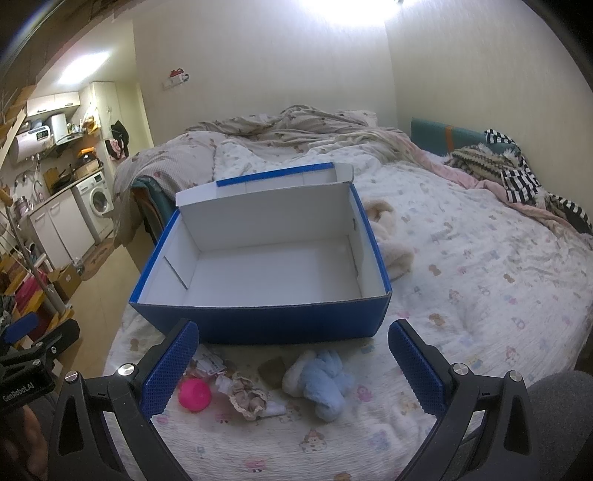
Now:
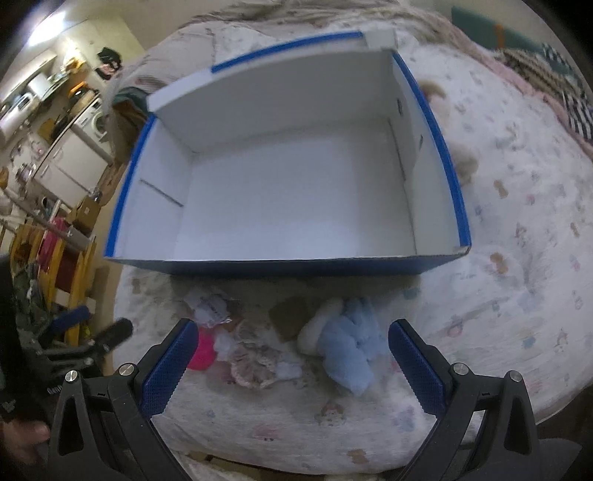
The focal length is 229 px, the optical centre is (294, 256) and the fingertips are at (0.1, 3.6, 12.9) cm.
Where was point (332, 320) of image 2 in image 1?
[308, 362]
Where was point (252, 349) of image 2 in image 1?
[248, 385]
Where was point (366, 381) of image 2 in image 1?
[341, 404]
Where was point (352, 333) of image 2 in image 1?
[324, 369]
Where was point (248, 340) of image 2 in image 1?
[244, 378]
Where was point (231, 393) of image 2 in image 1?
[223, 430]
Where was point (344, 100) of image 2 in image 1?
[315, 222]
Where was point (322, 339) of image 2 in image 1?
[302, 376]
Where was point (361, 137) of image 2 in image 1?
[327, 248]
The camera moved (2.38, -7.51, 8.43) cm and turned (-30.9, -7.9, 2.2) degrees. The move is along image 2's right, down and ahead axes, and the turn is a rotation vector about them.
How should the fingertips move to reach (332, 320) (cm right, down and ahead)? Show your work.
Match in image 1: (308, 362)
Lens distortion: too large to triangulate
Estimated depth: about 18.9 cm
Right of the camera: about 3.2 cm
Down from the camera: about 5.5 cm
Offset = (right, down, depth) - fingertips = (3.2, 5.5, 18.9) - (0.1, 3.6, 12.9) = (3.1, 1.9, 6.0) cm
If I closed now, would that point be between the fingertips? no
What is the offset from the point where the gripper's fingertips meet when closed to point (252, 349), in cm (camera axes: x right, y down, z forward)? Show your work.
Match in image 1: (248, 385)
Lens distortion: too large to triangulate
Estimated depth: about 19.3 cm
Right of the camera: about -3.8 cm
Down from the camera: about 8.4 cm
Offset = (right, down, depth) - fingertips = (-3.8, 8.4, 19.3) - (0.1, 3.6, 12.9) = (-3.9, 4.8, 6.4) cm
If I closed now, would that point be between the fingertips? no
